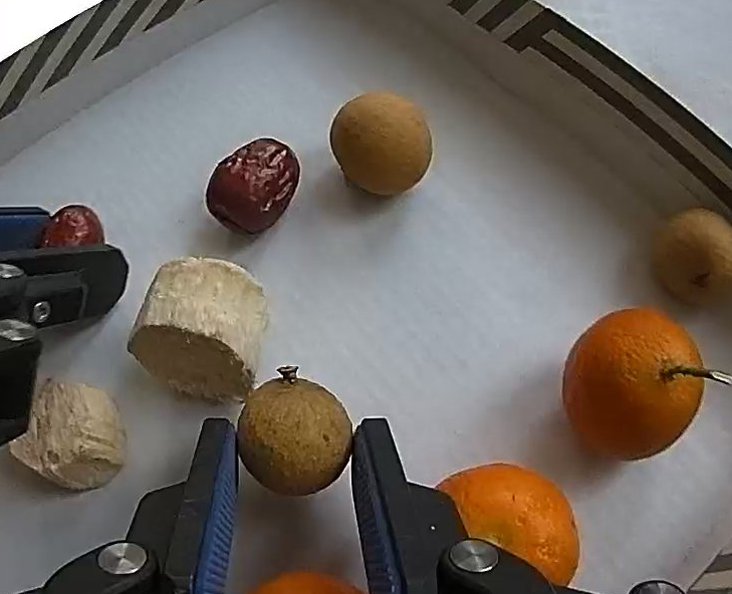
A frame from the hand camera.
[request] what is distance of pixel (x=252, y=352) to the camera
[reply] 13.1 centimetres
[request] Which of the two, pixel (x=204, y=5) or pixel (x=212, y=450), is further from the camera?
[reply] Pixel (x=204, y=5)
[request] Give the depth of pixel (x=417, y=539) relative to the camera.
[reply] 8.7 centimetres
